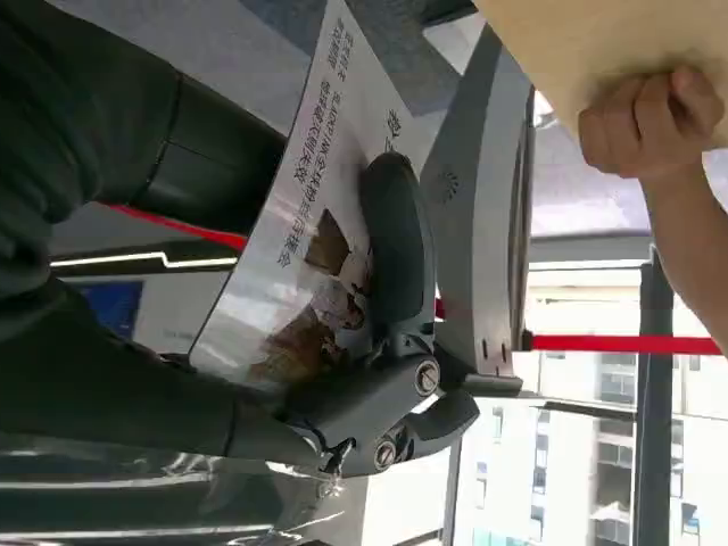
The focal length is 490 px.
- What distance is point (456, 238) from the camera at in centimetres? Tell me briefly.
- From where the picture was taken, point (456, 238) is about 127 cm away.
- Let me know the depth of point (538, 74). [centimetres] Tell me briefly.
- The range from the camera to point (538, 74) is 38 cm.
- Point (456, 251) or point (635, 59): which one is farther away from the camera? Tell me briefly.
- Between point (456, 251) and point (635, 59), the greater distance from the camera belongs to point (456, 251).
